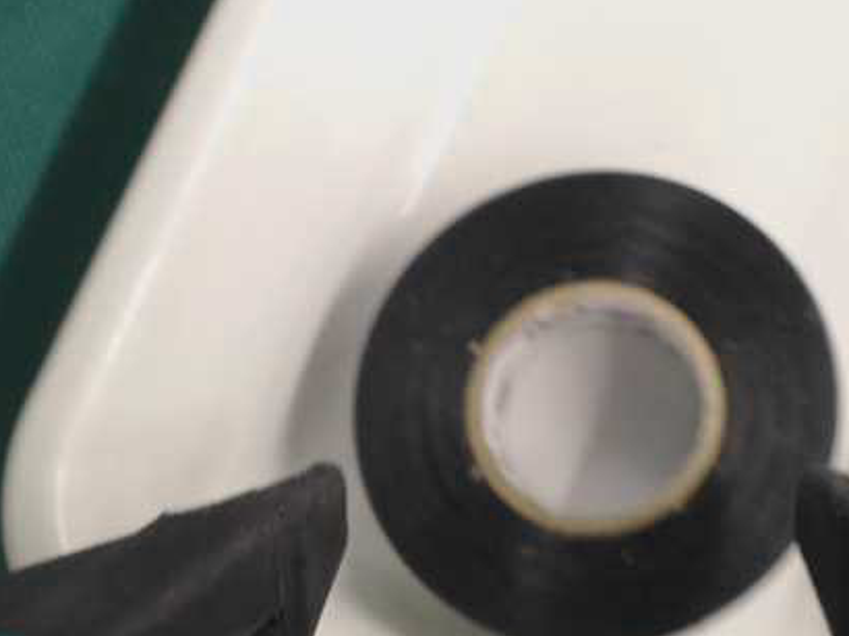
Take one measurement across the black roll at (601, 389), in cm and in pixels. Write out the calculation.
True size ~ 6.9 cm
Edge pixels: (496, 628), (690, 188)
Apparent size = sqrt((690 - 496)**2 + (628 - 188)**2) = 481 px
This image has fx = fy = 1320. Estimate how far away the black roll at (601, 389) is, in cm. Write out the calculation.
Distance = focal length * true size / apparent size = 1320 * 6.9 / 481 = 18.9 cm
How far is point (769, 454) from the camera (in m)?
0.18
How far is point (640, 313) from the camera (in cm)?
19.0
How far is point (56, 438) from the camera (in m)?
0.17
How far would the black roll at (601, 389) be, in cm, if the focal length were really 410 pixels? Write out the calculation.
Distance = focal length * true size / apparent size = 410 * 6.9 / 481 = 5.9 cm
